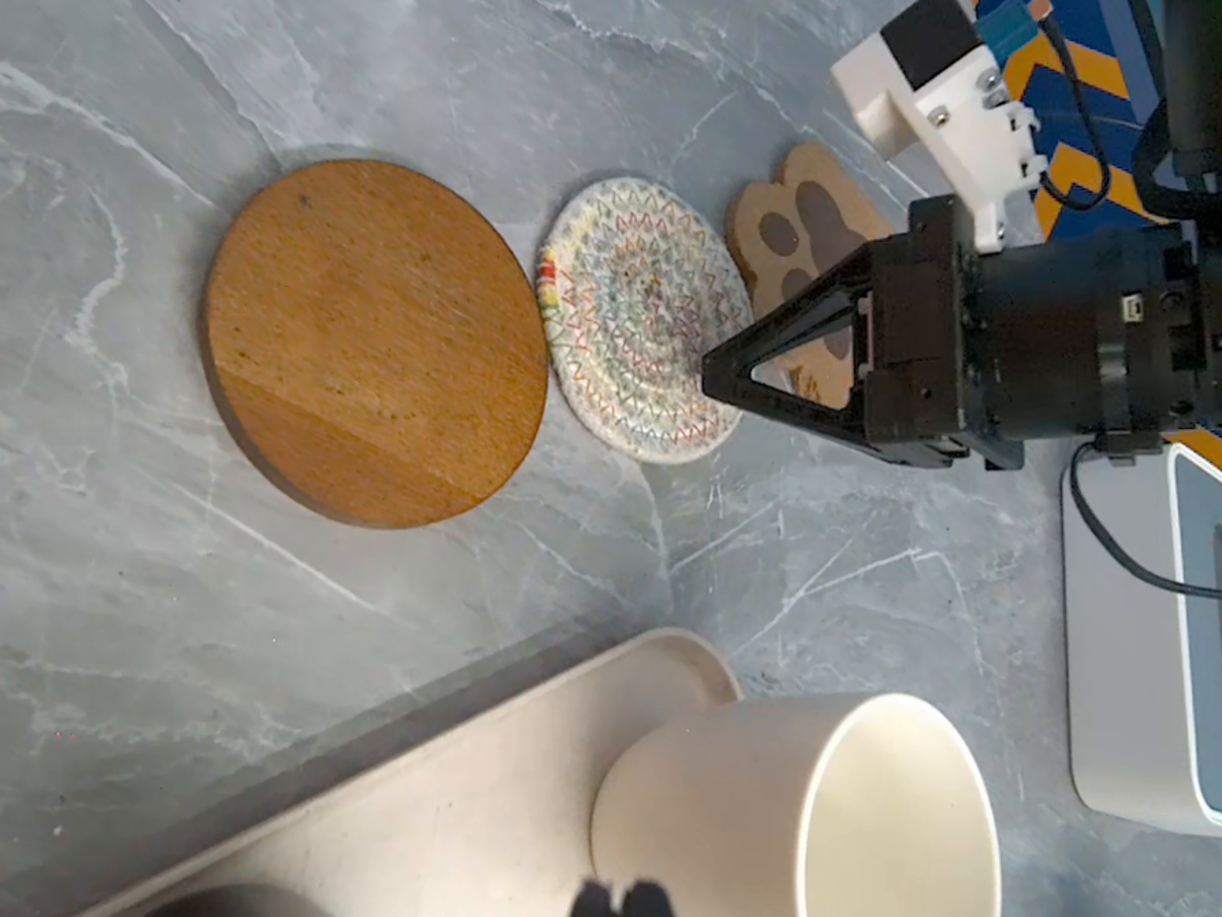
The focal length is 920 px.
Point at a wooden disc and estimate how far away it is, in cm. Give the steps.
Position in the image: (376, 335)
Endpoints: (238, 218), (513, 472)
Size in the image = √((513 − 238)² + (472 − 218)²) = 374 px
True size ≈ 10.7 cm
Distance from the camera = focal length × true size / size in the image = 920 × 10.7 / 374 = 26.3 cm
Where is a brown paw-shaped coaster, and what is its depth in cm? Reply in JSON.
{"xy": [805, 220], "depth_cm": 42.7}
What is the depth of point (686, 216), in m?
0.38
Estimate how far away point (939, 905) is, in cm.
25.7
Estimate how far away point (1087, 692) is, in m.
0.48
